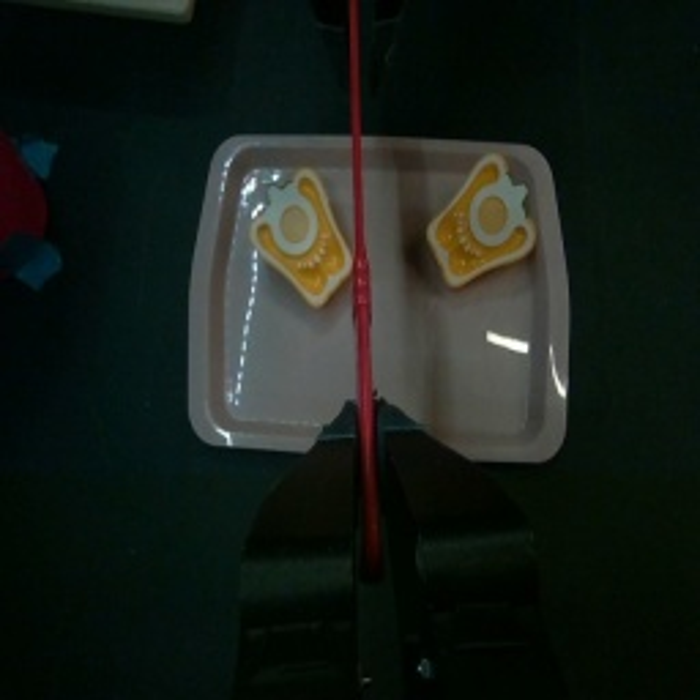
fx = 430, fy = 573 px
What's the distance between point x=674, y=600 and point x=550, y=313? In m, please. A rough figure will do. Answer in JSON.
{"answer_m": 0.13}
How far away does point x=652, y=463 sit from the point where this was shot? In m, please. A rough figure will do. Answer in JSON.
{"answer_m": 0.23}
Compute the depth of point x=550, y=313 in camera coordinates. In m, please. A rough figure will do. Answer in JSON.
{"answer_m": 0.24}
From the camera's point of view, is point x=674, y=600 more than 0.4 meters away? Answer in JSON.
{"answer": false}
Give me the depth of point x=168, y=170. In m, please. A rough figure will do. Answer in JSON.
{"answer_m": 0.27}
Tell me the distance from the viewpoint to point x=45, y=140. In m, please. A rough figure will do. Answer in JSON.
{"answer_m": 0.27}
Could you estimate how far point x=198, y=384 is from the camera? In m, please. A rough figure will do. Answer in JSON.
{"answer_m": 0.23}
